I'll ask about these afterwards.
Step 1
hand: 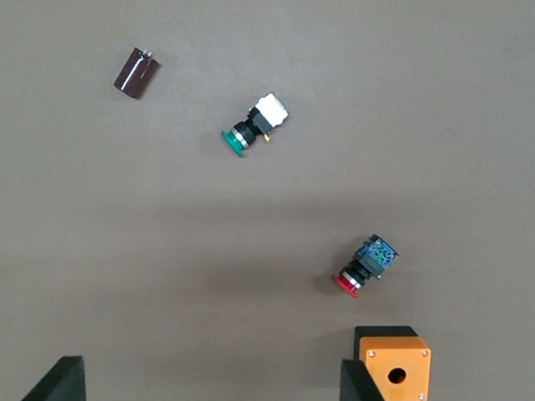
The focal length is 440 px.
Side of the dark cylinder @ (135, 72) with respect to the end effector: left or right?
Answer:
left
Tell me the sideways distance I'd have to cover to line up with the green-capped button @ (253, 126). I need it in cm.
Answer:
2.5cm right
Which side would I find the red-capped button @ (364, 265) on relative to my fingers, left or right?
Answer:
right
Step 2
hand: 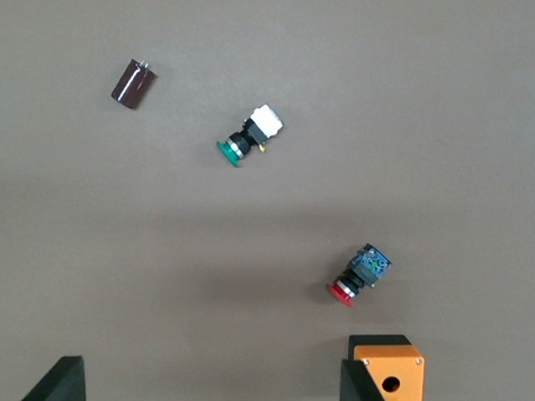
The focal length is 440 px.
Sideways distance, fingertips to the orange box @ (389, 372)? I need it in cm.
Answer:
18.7cm right
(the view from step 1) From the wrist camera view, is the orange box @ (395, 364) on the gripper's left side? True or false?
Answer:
false
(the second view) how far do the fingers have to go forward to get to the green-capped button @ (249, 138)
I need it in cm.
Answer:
36.8cm
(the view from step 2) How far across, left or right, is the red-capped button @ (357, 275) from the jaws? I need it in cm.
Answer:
15.4cm right
